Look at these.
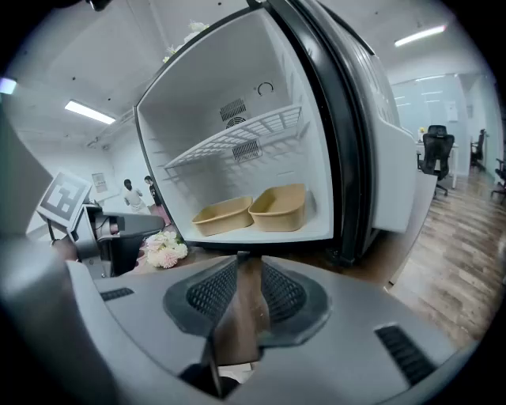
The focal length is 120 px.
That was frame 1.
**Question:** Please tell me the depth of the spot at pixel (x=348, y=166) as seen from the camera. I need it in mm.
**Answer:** Approximately 110 millimeters

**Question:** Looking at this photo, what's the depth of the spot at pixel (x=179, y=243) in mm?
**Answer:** Approximately 329 millimeters

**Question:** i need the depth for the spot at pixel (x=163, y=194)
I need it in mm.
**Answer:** Approximately 284 millimeters

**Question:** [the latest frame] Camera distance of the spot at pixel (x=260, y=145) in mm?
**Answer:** Approximately 361 millimeters

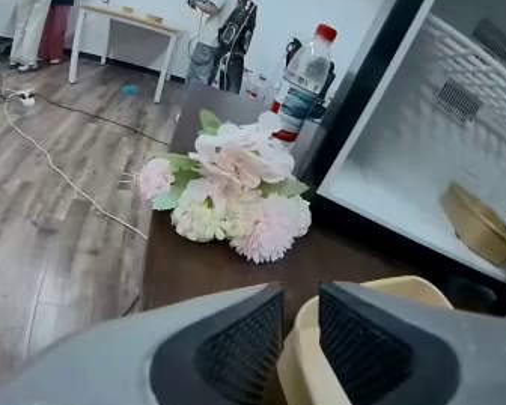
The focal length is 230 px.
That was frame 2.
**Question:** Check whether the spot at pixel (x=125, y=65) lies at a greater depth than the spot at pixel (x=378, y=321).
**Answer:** Yes

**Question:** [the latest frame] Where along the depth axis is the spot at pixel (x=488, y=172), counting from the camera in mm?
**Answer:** Approximately 311 millimeters

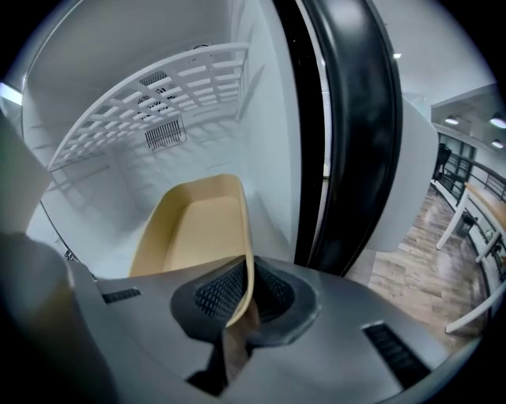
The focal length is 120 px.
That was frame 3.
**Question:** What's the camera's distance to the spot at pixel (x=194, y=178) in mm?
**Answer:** Approximately 270 millimeters

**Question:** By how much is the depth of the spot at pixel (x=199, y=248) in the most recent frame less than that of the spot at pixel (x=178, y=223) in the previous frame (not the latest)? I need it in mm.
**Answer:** 43 millimeters

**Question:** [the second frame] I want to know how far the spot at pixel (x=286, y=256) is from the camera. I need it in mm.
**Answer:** Approximately 218 millimeters

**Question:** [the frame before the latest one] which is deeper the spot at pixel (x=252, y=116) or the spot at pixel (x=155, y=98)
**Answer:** The spot at pixel (x=155, y=98)

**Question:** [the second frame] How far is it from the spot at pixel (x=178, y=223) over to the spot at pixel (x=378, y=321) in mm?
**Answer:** Approximately 153 millimeters

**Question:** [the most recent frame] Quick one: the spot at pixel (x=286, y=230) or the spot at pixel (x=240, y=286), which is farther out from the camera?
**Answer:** The spot at pixel (x=286, y=230)

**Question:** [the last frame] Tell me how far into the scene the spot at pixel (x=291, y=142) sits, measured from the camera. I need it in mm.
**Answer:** Approximately 69 millimeters

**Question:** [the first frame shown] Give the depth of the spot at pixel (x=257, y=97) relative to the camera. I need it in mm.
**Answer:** Approximately 301 millimeters

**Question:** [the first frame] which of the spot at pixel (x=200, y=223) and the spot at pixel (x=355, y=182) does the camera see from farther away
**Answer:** The spot at pixel (x=200, y=223)

